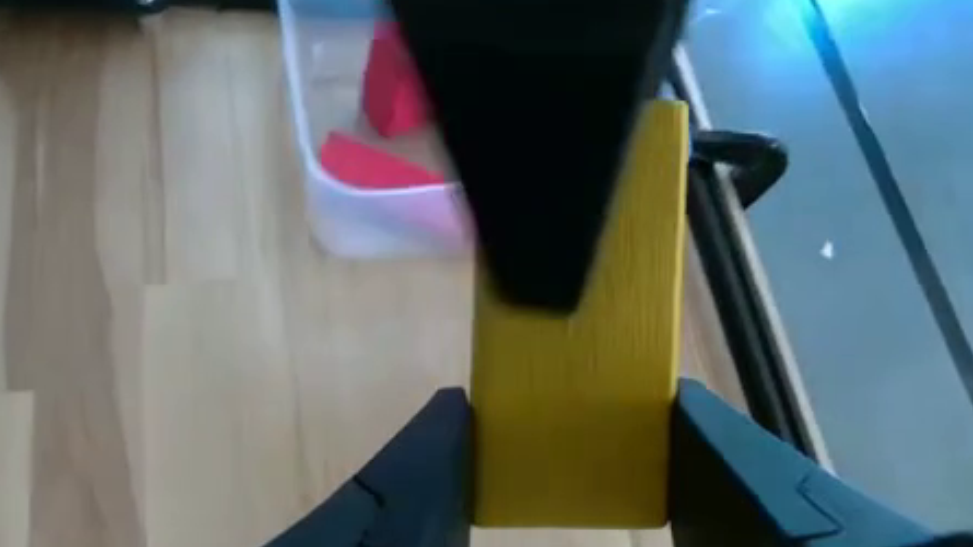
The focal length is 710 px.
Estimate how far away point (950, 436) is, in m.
1.60
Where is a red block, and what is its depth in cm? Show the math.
Pixel: (394, 92)
Edge pixels: (374, 43), (404, 132)
Size in pixels = sqrt((404 - 374)^2 + (132 - 43)^2) = 94 px
True size: about 5.3 cm
Distance = focal length * true size / size in pixels = 710 * 5.3 / 94 = 40.0 cm
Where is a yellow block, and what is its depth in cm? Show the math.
Pixel: (573, 379)
Edge pixels: (474, 307), (677, 319)
Size in pixels = sqrt((677 - 474)^2 + (319 - 307)^2) = 203 px
True size: about 2.8 cm
Distance = focal length * true size / size in pixels = 710 * 2.8 / 203 = 9.8 cm
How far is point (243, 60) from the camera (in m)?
0.41
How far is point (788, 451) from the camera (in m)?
0.08
